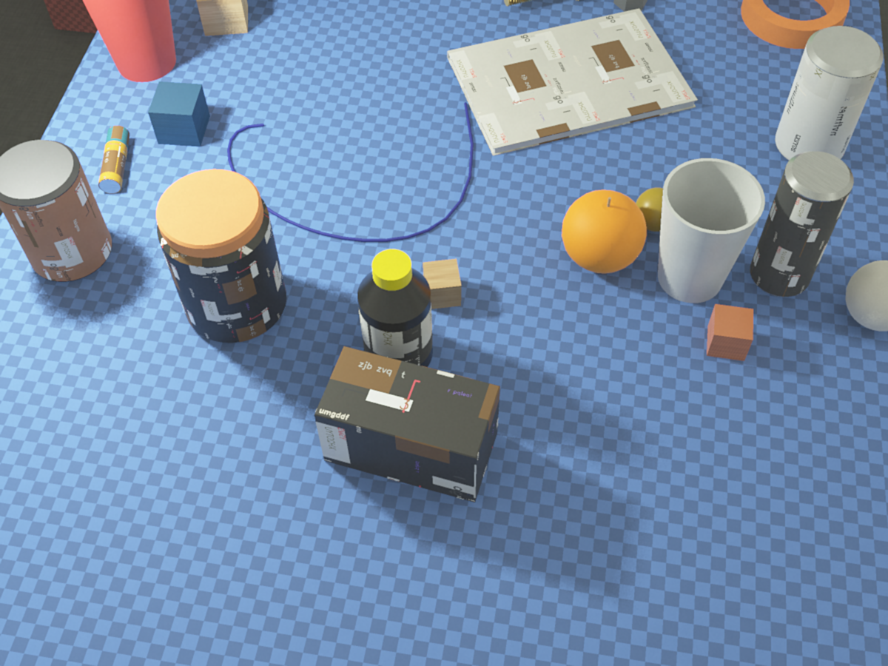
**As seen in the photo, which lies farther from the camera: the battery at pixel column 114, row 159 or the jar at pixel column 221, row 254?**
The battery.

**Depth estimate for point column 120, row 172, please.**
101.6 cm.

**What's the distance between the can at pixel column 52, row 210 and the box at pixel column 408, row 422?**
35.2 cm.

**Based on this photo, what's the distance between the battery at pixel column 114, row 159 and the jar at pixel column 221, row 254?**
26.0 cm.

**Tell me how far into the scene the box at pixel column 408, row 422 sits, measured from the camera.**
79.2 cm.

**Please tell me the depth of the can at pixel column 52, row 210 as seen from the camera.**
88.6 cm.

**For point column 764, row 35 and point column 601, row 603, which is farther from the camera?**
Point column 764, row 35.

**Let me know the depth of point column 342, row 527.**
82.6 cm.

